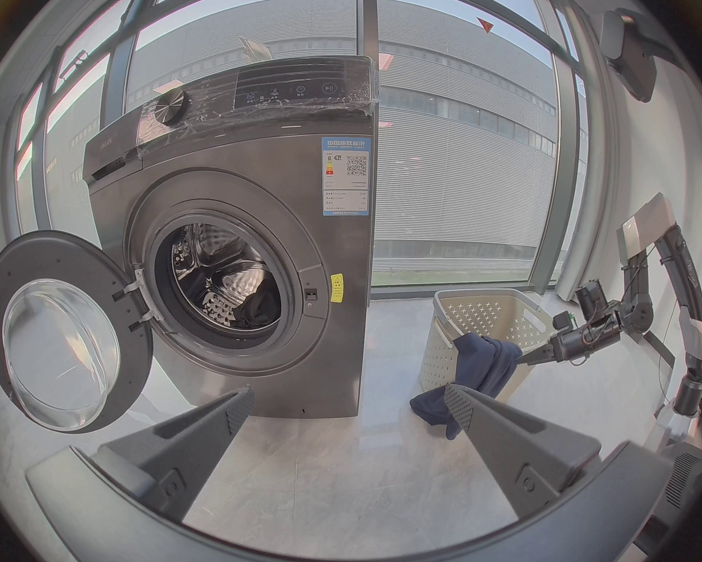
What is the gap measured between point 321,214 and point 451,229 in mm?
1107

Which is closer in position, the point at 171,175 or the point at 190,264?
the point at 171,175

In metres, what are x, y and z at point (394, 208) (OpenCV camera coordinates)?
(0.235, -0.395, 1.064)

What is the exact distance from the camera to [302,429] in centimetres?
52.6

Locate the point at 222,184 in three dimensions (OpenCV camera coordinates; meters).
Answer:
(-0.193, -0.147, 0.257)

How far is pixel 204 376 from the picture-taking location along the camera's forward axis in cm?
43.7

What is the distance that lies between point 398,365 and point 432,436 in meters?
0.309

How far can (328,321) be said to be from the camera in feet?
1.226

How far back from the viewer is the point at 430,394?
0.514 m

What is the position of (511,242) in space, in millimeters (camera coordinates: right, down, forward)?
(1168, -289, 1235)

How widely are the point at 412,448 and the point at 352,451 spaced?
0.177 metres

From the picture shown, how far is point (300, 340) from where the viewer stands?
401mm

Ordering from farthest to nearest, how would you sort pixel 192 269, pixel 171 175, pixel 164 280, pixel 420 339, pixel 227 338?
pixel 420 339, pixel 192 269, pixel 227 338, pixel 164 280, pixel 171 175

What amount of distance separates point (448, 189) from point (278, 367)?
1.190 m

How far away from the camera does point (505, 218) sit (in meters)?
1.150

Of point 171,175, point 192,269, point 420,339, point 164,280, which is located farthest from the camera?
point 420,339

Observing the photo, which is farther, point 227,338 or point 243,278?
point 243,278

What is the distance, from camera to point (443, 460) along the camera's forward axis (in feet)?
1.401

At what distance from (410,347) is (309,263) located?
2.316 feet

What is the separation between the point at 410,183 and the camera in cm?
100.9

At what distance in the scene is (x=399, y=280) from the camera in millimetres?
1271

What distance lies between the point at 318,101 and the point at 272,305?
0.466 metres

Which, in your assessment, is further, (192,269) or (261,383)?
(192,269)
